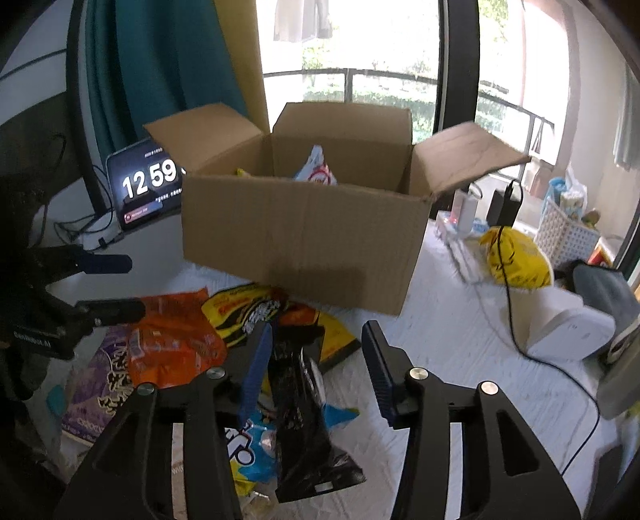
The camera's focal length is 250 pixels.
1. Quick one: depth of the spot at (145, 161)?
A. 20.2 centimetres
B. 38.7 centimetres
B
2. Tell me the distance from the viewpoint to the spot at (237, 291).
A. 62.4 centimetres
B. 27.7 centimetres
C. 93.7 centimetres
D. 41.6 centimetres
B
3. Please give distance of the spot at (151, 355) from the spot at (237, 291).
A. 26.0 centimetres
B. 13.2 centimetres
B
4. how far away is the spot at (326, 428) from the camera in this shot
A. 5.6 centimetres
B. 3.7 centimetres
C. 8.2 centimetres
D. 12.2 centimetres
D
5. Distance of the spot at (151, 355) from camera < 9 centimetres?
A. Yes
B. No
B
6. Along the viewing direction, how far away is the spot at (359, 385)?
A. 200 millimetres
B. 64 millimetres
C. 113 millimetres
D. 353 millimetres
A
